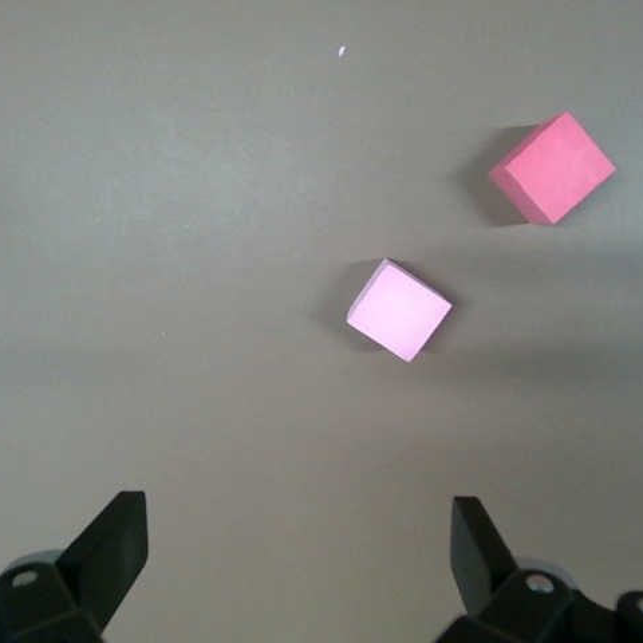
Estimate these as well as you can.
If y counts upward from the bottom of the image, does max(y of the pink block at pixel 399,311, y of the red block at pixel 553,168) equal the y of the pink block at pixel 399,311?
No.
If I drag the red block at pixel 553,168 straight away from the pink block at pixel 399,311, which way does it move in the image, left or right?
Right.
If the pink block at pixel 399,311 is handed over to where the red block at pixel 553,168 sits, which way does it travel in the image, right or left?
Right.
